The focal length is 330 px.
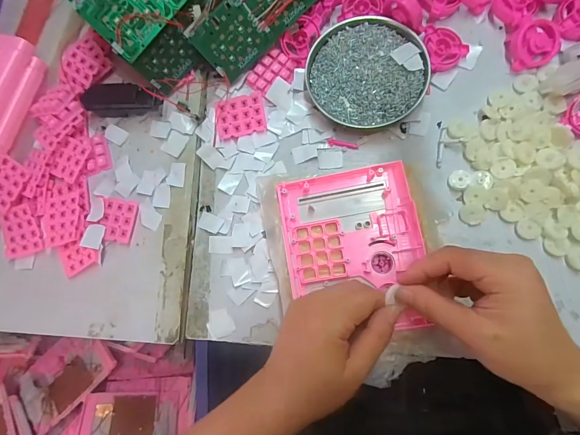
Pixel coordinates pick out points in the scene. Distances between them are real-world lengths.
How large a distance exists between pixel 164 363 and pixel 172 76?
1.869 ft

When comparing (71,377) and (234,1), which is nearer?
(234,1)

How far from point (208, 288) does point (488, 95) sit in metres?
0.389

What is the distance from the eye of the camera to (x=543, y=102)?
36.2 centimetres

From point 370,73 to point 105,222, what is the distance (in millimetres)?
360

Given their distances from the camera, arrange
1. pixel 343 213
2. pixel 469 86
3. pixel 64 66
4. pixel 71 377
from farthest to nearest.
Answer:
1. pixel 71 377
2. pixel 64 66
3. pixel 469 86
4. pixel 343 213

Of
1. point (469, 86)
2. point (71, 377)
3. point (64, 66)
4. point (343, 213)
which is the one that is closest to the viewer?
point (343, 213)

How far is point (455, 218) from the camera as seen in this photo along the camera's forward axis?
0.360 m

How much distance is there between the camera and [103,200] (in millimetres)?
398

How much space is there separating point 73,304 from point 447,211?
0.445m

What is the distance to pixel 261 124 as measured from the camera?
1.319ft

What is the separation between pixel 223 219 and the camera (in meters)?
0.395

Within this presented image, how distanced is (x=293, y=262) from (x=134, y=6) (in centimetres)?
31.3

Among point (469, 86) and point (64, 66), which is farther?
point (64, 66)

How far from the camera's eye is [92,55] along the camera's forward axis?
0.426 metres

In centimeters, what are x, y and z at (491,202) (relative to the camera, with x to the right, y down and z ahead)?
(21.4, -1.6, 35.2)

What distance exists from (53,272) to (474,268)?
0.453 m

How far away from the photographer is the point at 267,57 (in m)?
0.413

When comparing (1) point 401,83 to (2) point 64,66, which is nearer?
(1) point 401,83

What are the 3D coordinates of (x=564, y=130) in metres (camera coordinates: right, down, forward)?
(0.283, -0.090, 0.342)

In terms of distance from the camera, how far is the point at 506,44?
1.247 ft

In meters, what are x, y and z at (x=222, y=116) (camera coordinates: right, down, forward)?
(-0.083, -0.124, 0.407)

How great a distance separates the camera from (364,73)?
1.284 ft
